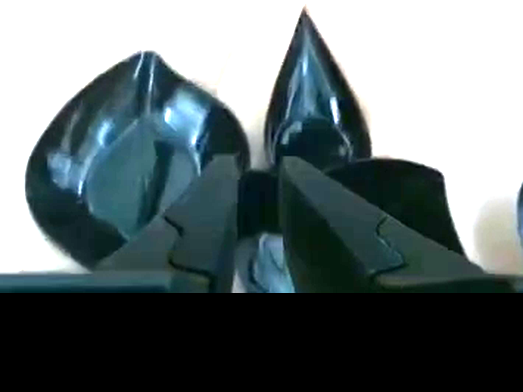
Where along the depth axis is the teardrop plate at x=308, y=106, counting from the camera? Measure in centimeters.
23 cm

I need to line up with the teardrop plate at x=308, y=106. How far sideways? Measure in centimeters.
Right 3 cm

